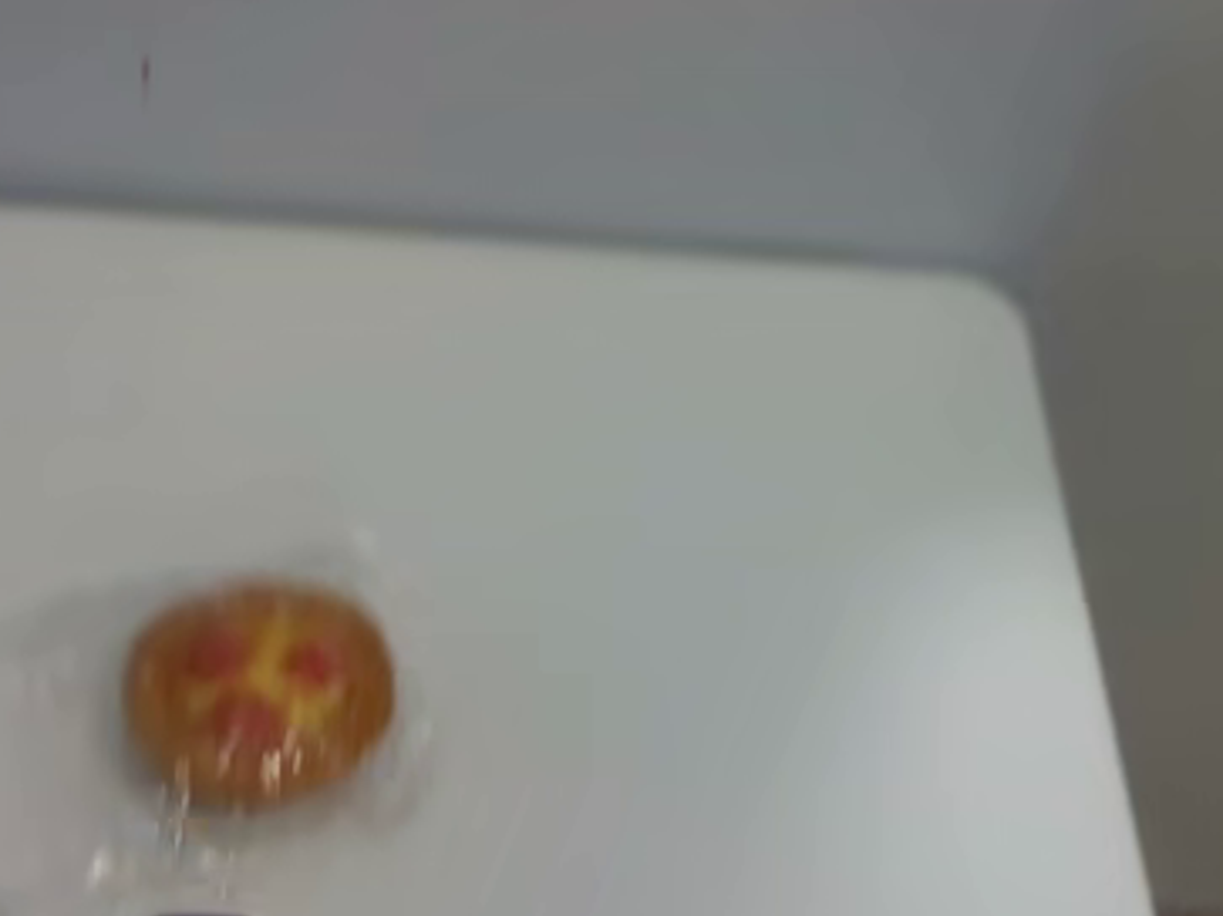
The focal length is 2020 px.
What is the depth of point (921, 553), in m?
0.687
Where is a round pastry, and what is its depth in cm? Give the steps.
Position in the image: (254, 681)
Opposite edges: (126, 695), (392, 695)
Apparent size = 392 - 126 = 266 px
Actual size ≈ 7.0 cm
Depth = focal length * actual size / apparent size = 2020 * 7.0 / 266 = 53.2 cm
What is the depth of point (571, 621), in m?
0.638
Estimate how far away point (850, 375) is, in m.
0.738
